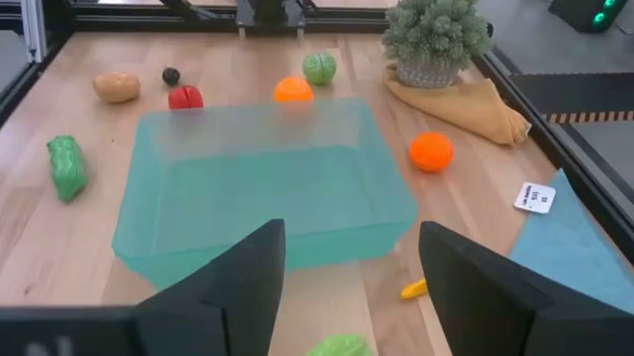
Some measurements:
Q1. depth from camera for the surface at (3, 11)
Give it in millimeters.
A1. Roughly 609 millimeters.

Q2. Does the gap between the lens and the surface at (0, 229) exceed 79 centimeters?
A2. No.

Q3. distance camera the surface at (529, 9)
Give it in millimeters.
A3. Roughly 2928 millimeters.

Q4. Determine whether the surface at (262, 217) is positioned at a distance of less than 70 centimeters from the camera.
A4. Yes.

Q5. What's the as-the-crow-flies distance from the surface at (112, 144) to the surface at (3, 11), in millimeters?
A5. Roughly 409 millimeters.

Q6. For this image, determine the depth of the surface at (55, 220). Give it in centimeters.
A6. Roughly 36.2 centimeters.

